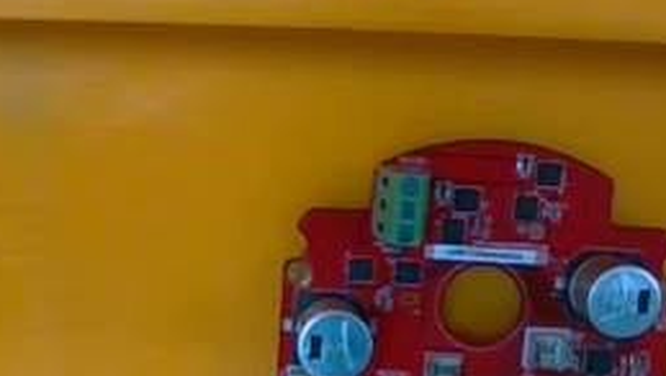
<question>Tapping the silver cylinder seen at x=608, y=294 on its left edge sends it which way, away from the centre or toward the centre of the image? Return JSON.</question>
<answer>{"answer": "away from the centre"}</answer>
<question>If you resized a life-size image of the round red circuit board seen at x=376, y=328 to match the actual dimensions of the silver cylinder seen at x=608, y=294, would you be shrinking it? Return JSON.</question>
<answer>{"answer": "yes"}</answer>
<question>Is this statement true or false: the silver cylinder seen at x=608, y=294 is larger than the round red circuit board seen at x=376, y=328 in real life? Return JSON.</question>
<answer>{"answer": "false"}</answer>
